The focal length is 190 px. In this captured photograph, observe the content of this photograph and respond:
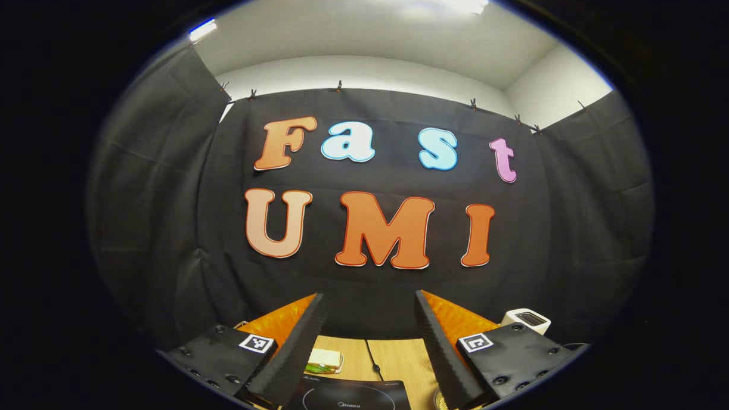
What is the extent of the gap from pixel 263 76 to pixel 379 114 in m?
2.01

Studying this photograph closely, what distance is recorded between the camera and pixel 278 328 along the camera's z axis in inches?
2.98

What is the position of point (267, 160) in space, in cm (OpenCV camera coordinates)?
(-40.7, -21.4, 71.1)

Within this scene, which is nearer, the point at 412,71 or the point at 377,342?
the point at 377,342

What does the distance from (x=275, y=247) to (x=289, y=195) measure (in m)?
0.23

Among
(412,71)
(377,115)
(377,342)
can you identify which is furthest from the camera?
(412,71)

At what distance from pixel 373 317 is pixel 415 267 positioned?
0.903ft

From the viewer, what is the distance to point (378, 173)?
69.3cm

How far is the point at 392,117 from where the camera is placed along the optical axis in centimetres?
76.5

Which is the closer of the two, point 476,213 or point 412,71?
point 476,213

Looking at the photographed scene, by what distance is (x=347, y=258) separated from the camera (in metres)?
0.64

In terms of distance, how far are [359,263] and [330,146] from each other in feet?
1.70

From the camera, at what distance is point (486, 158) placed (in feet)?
2.30

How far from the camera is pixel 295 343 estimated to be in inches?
2.54

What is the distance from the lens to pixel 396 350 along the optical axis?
0.50m

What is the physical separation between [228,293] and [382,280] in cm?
69.3

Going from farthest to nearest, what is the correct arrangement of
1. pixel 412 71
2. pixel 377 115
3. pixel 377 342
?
1. pixel 412 71
2. pixel 377 115
3. pixel 377 342

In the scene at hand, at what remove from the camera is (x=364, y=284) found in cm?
62.8

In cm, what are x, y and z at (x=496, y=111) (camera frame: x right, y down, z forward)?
(141.8, -115.2, 143.2)

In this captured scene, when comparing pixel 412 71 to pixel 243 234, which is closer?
pixel 243 234

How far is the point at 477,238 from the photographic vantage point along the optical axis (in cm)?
63.8

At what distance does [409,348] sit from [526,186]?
95.7 centimetres

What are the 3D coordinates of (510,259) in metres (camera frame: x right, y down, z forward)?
(0.635, 0.266, 0.616)
